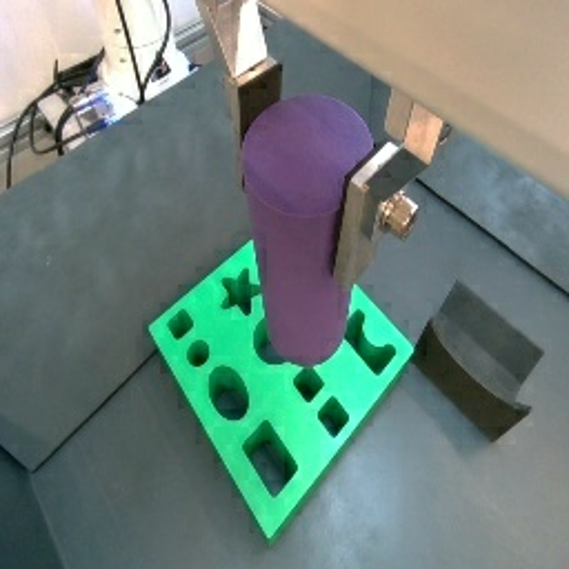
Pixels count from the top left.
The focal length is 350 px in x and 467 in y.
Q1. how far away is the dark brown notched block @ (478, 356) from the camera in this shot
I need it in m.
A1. 0.453

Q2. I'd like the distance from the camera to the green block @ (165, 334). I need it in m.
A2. 0.413

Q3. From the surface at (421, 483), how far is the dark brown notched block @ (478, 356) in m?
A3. 0.156

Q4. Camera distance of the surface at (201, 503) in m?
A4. 0.375

